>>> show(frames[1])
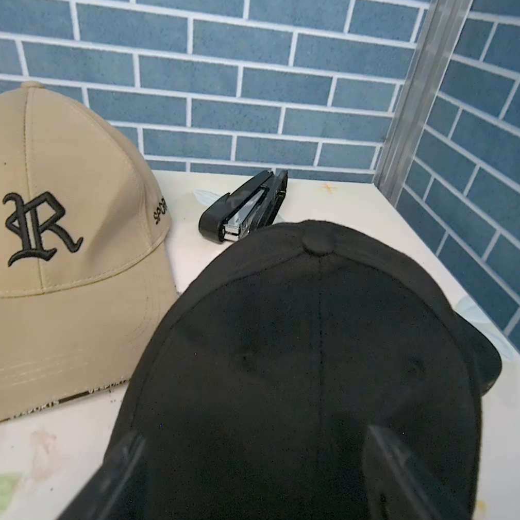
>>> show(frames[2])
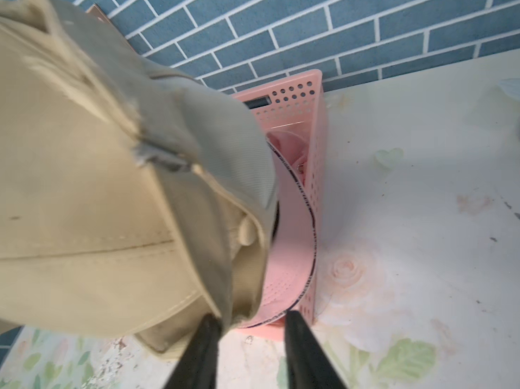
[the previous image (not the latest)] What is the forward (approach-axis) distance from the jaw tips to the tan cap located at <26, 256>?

Roughly 14.1 cm

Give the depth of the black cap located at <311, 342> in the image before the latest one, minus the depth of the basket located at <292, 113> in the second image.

-30.8 cm

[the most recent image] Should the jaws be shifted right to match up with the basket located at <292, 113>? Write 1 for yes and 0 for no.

1

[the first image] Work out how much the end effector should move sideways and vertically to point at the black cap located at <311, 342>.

2.2 cm right and 0.2 cm up

